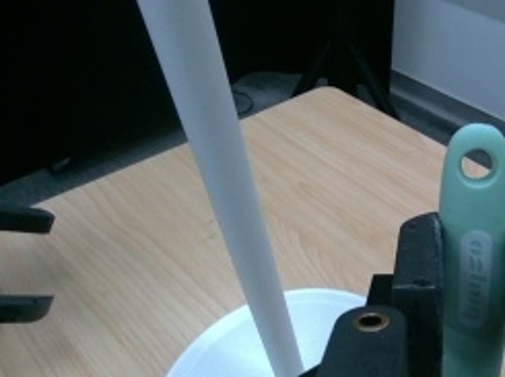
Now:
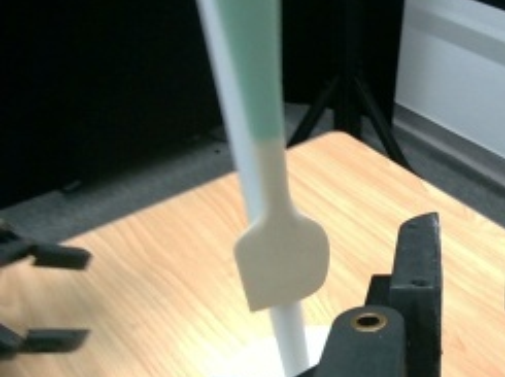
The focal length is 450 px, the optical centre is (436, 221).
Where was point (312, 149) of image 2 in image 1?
[299, 105]
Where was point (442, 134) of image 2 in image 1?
[441, 101]
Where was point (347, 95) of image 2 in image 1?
[341, 64]
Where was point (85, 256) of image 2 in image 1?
[46, 218]
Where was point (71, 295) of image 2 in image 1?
[34, 263]
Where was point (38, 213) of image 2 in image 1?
[26, 194]
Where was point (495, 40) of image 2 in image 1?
out of view
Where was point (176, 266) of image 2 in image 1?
[151, 230]
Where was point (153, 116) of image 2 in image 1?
[139, 90]
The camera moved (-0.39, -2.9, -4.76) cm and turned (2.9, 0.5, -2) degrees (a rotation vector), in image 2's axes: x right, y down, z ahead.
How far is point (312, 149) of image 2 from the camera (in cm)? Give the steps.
Same point in image 1: (299, 105)
Lens distortion: small
Corrected for the turn = (299, 105) rotated by (-2.9, -0.5, 2) degrees = (300, 124)
Disparity in y = 124 − 149 = -25 px
Pixels from centre = 124 − 221 = -97 px
Depth = (focal length × move down − pixels from centre × move ahead) ÷ disparity = (450 × (-2.9) − (-97) × (-4.76)) ÷ (-25) = (-1305 − 461.72) ÷ (-25) = -1766.72 ÷ (-25) = 70.7 cm
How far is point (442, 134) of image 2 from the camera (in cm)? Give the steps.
Same point in image 1: (441, 101)
Lens distortion: small
Corrected for the turn = (441, 101) rotated by (-2.9, -0.5, 2) degrees = (441, 125)
Disparity in y = 125 − 134 = -9 px, too small to triangulate
Depth by eye ≈ 182.0 cm
